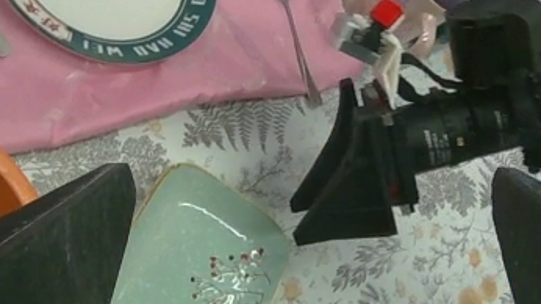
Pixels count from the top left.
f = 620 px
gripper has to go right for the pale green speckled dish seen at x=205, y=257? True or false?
False.
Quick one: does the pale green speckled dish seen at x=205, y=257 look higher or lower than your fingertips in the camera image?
Lower.
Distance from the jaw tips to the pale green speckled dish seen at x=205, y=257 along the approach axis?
About 14.4 centimetres.
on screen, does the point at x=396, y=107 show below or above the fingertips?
Above.
